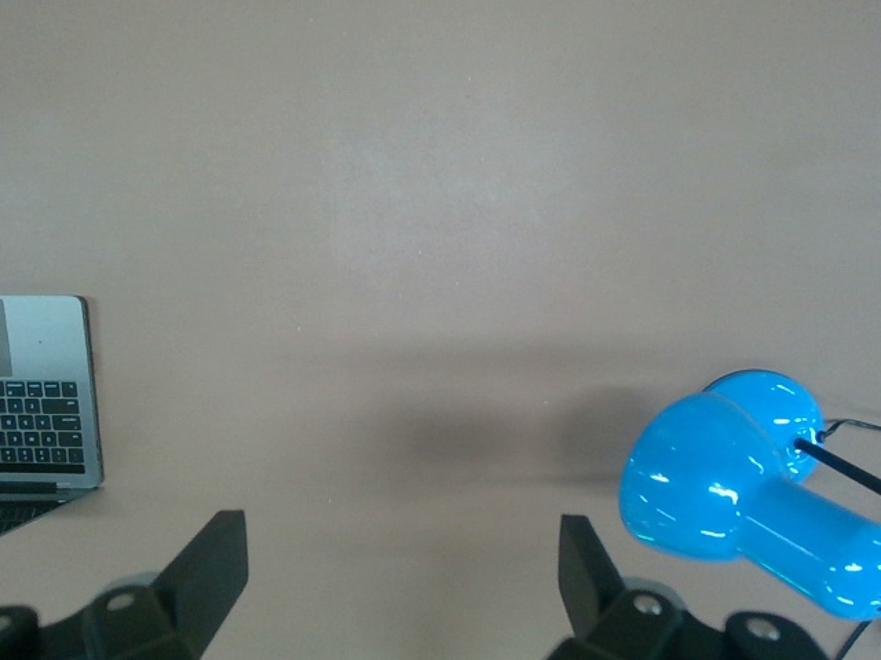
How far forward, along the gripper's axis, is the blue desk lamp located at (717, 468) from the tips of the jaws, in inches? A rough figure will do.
6 in
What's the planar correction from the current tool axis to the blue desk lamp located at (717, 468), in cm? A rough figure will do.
right by 18 cm, down by 4 cm
